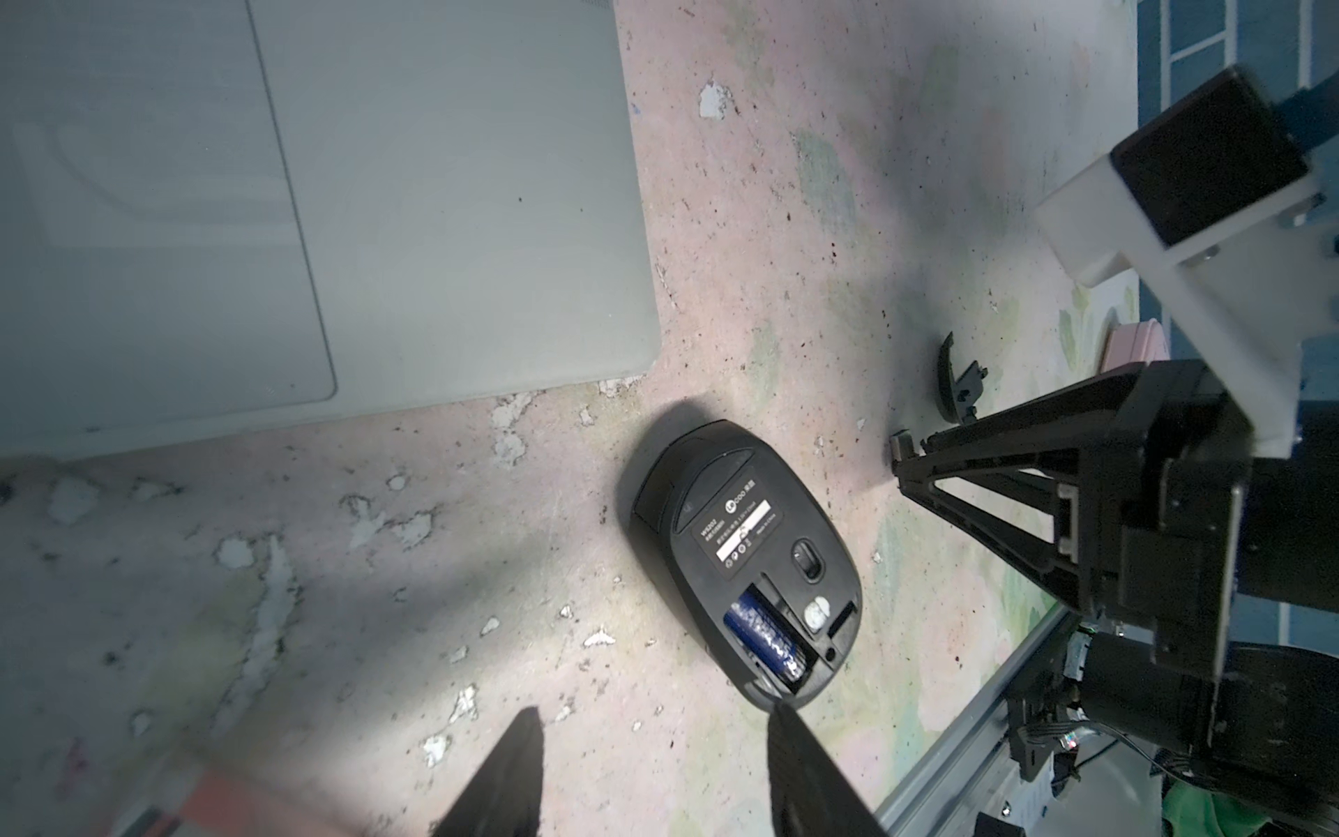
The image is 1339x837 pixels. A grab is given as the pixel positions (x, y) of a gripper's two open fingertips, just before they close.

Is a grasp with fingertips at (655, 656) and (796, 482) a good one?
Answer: Yes

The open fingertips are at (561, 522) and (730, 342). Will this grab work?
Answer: No

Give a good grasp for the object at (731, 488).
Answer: [[637, 664], [775, 429]]

